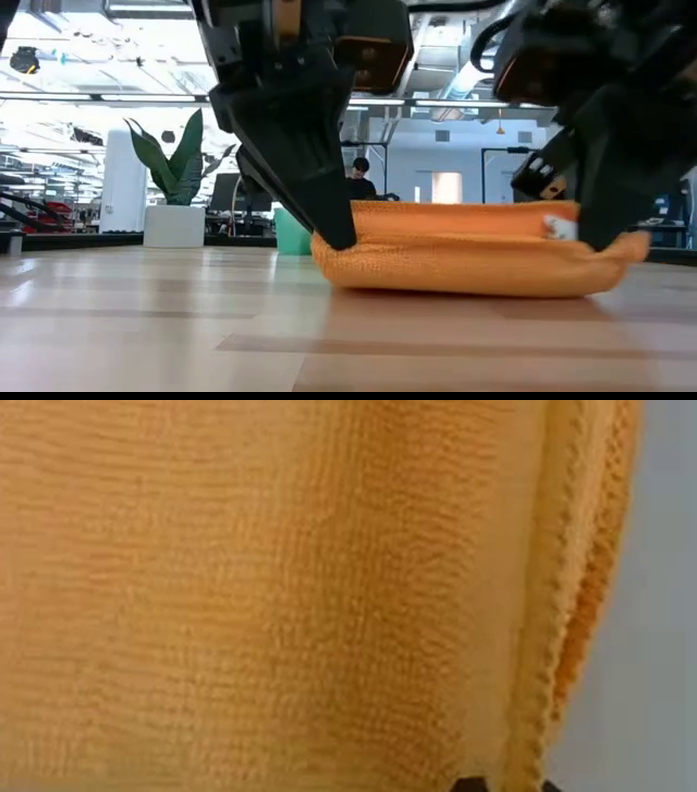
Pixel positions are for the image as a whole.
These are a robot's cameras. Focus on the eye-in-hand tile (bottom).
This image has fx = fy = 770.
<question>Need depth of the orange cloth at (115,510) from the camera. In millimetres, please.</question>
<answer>Approx. 122 millimeters.</answer>
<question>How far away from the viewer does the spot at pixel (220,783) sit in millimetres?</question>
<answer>Approx. 114 millimeters.</answer>
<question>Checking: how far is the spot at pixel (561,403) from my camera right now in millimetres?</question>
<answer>Approx. 118 millimeters.</answer>
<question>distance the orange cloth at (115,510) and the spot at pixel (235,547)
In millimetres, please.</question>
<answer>Approx. 19 millimeters.</answer>
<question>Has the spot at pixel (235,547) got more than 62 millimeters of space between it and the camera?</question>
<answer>Yes.</answer>
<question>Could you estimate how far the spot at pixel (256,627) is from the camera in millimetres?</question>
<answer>Approx. 118 millimeters.</answer>
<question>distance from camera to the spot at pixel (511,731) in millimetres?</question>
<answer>Approx. 100 millimeters.</answer>
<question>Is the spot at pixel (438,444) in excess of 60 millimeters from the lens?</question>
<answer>Yes.</answer>
